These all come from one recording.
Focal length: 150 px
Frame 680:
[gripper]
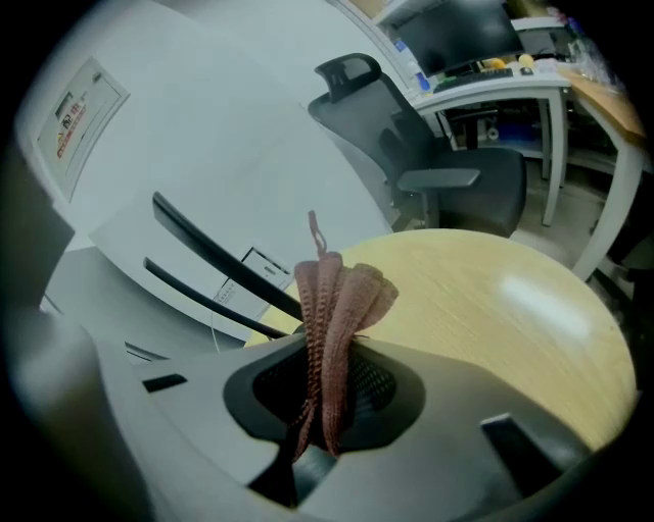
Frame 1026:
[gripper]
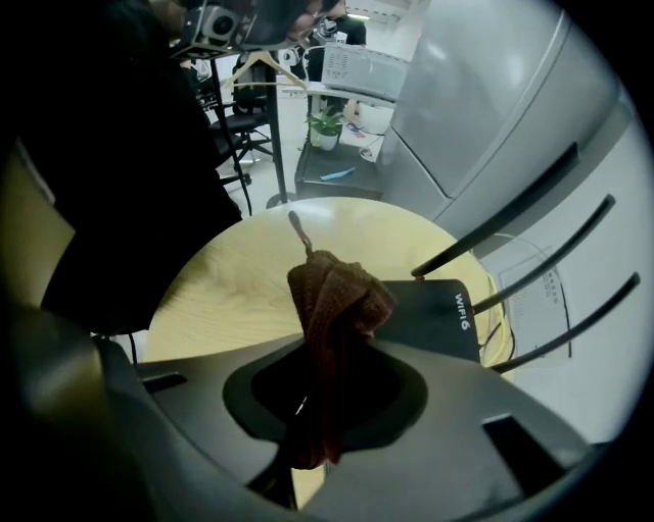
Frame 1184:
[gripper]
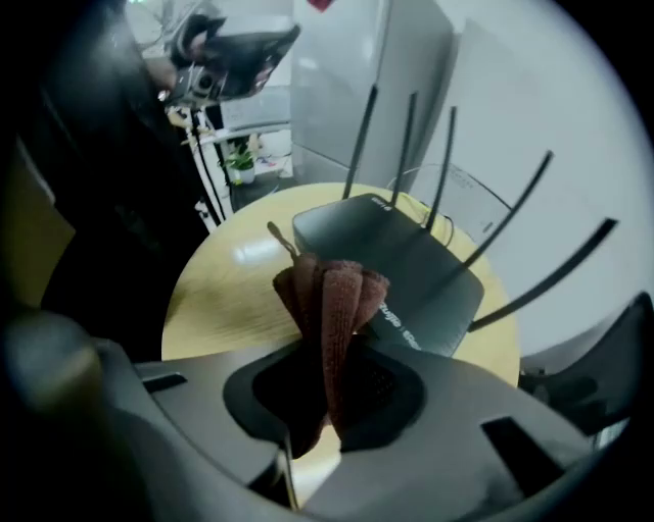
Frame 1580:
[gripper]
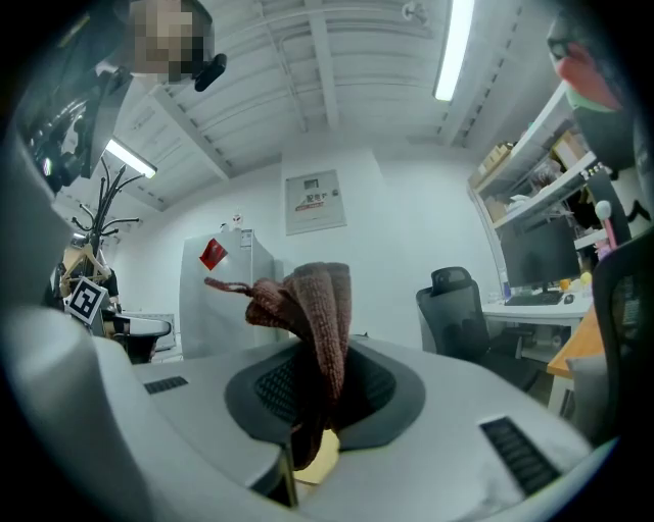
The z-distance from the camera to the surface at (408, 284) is 97.1 cm.
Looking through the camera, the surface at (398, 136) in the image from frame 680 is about 54.2 cm away.
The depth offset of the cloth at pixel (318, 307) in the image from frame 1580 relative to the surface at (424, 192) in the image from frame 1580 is -126.9 cm.
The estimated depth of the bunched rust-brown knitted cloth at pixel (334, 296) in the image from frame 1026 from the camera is 9.3 cm.
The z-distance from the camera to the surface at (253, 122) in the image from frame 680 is 37.6 cm.
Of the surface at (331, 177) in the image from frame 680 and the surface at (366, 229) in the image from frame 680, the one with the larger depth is the surface at (366, 229) in the image from frame 680.
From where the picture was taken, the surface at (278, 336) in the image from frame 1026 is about 15.2 cm away.
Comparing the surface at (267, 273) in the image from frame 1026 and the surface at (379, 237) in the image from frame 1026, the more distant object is the surface at (379, 237) in the image from frame 1026.
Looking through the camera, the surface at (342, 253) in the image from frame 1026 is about 20.3 cm away.
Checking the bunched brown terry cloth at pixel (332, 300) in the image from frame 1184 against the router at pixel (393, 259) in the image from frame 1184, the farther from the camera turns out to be the router.
